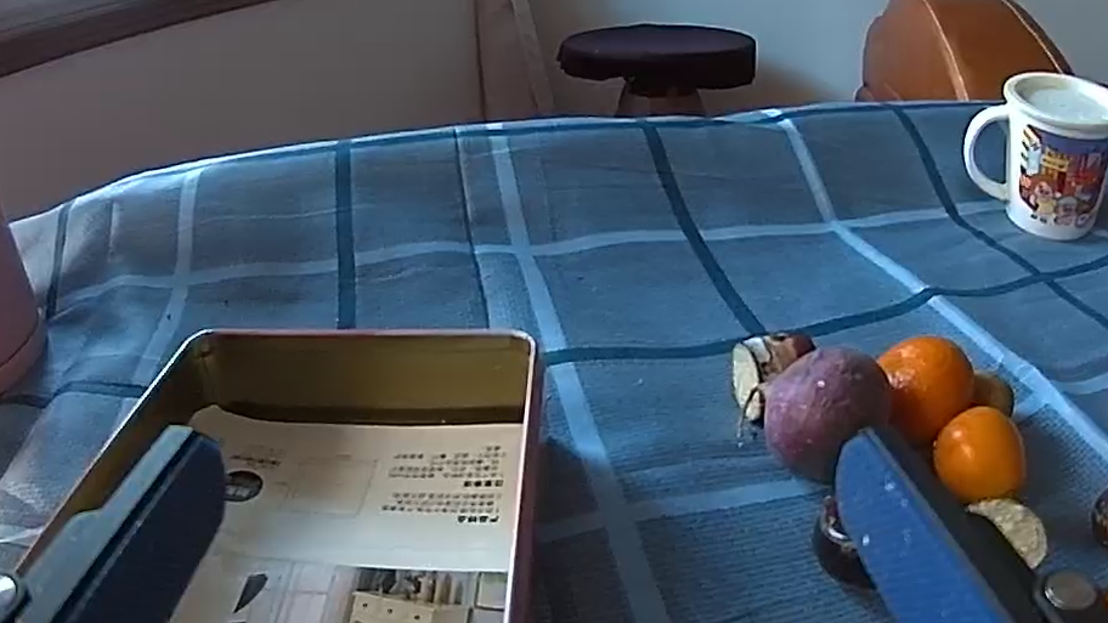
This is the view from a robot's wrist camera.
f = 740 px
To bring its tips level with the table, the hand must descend 111 millimeters.
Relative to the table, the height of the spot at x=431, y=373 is 24 millimeters.
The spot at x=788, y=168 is 28 millimeters above the table.
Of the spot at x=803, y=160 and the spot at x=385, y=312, the spot at x=385, y=312 is lower.
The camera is 194 millimeters above the table.
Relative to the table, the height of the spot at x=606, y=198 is 23 millimeters.
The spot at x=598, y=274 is 0 millimeters above the table.
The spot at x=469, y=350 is 35 millimeters above the table.
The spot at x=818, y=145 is 38 millimeters above the table.
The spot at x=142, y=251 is 21 millimeters above the table.
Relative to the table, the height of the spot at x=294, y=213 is 30 millimeters.
